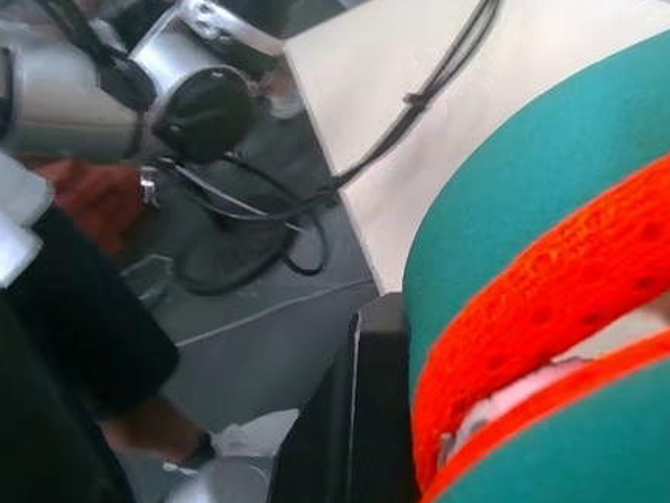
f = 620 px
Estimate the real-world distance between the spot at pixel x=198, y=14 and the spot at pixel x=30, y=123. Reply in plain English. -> 10.7 cm or so.
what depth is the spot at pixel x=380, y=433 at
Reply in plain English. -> It's roughly 6.1 cm from the lens.
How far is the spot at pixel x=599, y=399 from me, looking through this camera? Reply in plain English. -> Around 4.9 cm.
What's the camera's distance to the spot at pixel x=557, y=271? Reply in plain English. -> Roughly 5.5 cm.
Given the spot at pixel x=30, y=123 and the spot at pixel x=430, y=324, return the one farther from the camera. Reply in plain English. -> The spot at pixel x=30, y=123 is the more distant one.
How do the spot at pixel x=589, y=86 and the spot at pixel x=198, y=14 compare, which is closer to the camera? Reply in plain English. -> It's the spot at pixel x=589, y=86.
